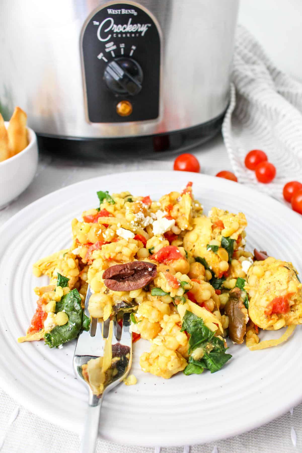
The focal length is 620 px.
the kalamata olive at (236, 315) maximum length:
1.1 inches
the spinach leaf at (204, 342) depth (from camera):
11.8 inches
